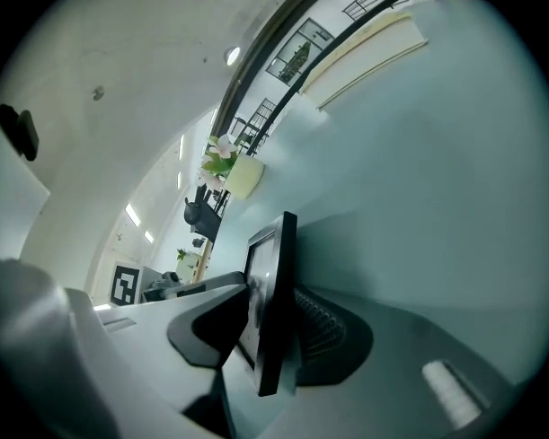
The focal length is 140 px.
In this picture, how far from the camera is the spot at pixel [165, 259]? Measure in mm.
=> Around 3936 mm
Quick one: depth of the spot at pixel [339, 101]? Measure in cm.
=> Around 15.6 cm
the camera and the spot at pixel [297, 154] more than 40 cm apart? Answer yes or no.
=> No
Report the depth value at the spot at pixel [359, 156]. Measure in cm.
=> Around 9.9 cm
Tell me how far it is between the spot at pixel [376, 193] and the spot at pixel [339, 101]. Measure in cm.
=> Around 18.3 cm
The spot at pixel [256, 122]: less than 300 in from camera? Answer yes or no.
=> Yes
